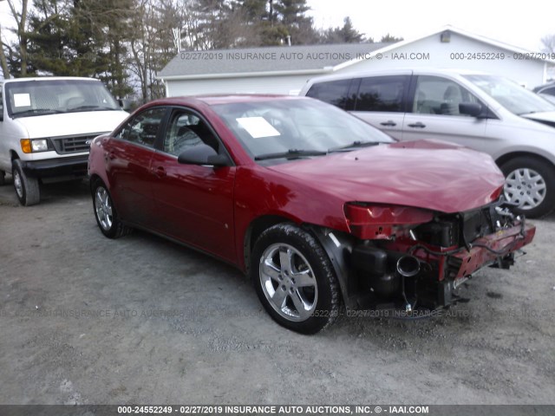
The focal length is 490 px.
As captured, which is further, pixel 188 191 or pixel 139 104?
pixel 139 104

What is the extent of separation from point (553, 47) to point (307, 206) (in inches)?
3002

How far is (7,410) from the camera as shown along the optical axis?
2.72 meters

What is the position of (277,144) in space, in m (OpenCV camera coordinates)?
(0.00, -0.50, 3.81)

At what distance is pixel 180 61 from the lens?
25.5 meters

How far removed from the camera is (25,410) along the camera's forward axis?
2715mm

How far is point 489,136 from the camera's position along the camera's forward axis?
5984 millimetres

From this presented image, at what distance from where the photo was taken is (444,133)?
20.9 feet

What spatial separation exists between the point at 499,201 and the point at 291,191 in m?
1.47

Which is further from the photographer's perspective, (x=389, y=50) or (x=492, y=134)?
(x=389, y=50)

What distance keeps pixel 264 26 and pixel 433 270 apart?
43245mm

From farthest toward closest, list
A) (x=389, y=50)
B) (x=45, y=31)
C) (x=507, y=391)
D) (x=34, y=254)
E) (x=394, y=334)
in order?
(x=45, y=31) → (x=389, y=50) → (x=34, y=254) → (x=394, y=334) → (x=507, y=391)

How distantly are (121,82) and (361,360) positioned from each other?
27989 mm

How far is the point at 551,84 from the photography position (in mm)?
14086

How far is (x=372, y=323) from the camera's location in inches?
136

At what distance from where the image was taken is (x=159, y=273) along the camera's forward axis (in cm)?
459

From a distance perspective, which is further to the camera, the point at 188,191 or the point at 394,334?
the point at 188,191

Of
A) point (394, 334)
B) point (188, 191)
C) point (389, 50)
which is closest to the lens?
point (394, 334)

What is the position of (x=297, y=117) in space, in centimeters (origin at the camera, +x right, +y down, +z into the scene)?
(17, -79, 426)

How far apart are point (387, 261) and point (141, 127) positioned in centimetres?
306

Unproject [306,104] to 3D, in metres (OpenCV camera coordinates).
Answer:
(0.27, -0.98, 4.60)

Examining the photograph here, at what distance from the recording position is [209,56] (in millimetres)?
25453

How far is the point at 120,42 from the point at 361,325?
92.8 feet
